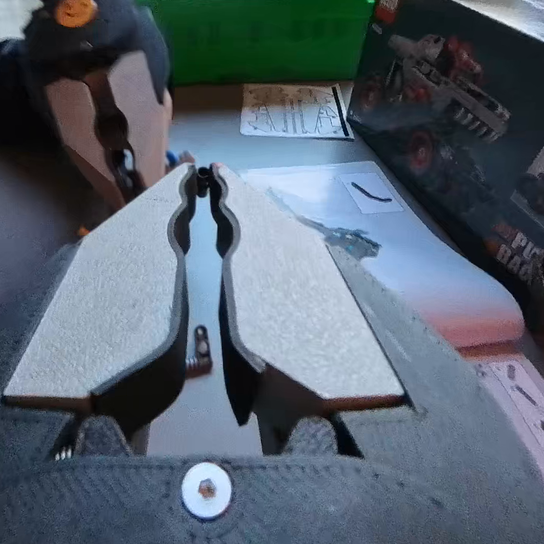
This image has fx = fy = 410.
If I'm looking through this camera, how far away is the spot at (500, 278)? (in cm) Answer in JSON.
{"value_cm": 29.7}

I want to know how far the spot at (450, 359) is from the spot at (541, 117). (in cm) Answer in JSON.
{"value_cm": 21.9}

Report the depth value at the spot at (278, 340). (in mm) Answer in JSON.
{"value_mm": 77}

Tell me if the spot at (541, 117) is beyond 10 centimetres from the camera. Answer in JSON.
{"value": true}

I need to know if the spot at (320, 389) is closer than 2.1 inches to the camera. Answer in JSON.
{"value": false}

